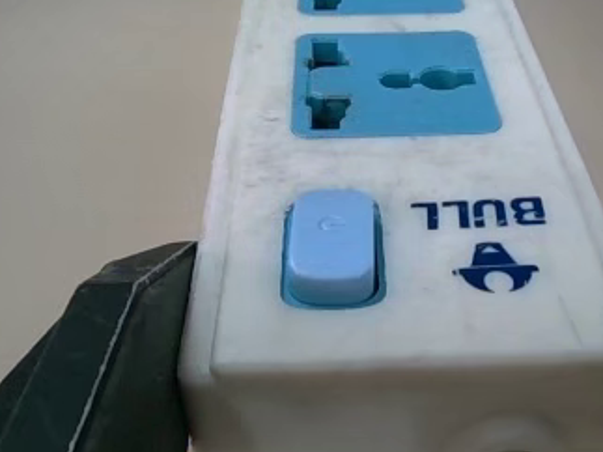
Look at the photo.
Say how far the blue switch at x=327, y=249 is from point x=452, y=331.
17 mm

Please compute the straight-line distance between point x=512, y=275 and point x=568, y=352.
12 mm

Give an estimate of the distance between point x=376, y=120 and point x=557, y=217.
32 mm

